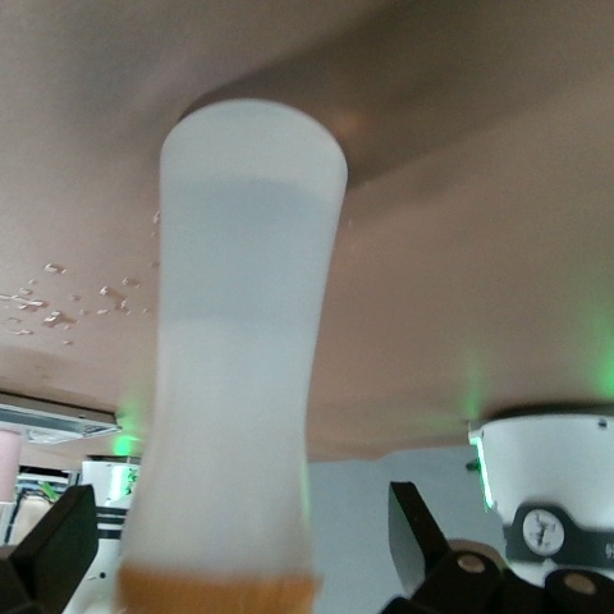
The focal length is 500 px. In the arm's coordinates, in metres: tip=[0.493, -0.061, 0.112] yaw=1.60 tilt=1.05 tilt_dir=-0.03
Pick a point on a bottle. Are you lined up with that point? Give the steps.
Bottle: at (242, 384)
Where the gripper would land if lowered vertically: (272, 196)
Offset right in the image ≈ -0.001 m
Offset up in the image ≈ 0.040 m (measured in the arm's xy plane; from this camera angle, the point appears below the landing spot)
Image right, in the arm's axes = (cos(yaw), sin(yaw)) = (cos(1.60), sin(1.60)) = (-0.029, 1.000)
Image up, in the arm's axes = (-sin(yaw), cos(yaw)) = (-1.000, -0.029)
Move = offset right · image right + offset up · image up = -0.001 · (-0.029, 1.000) + 0.040 · (-1.000, -0.029) = (-0.040, -0.002) m
Goal = tip + move = (0.493, -0.061) + (-0.040, -0.002) = (0.453, -0.063) m
Distance to move = √((-0.040)² + (-0.002)²) = 0.040 m
Lined up (within 0.02 m)? 0.040 ≥ 0.02, so no
